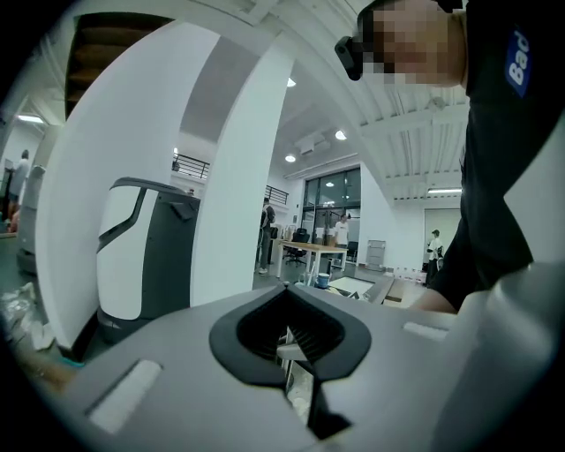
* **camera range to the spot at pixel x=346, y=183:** 592.7 centimetres
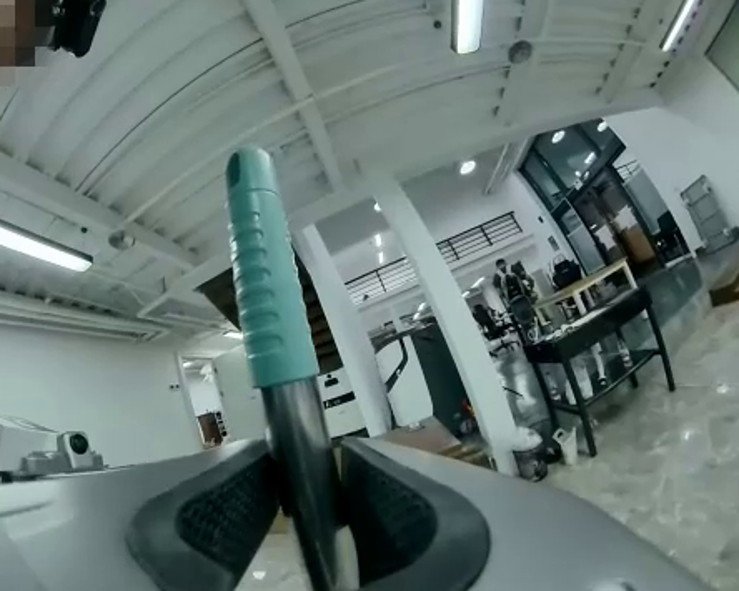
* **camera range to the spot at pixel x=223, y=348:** 404.5 centimetres
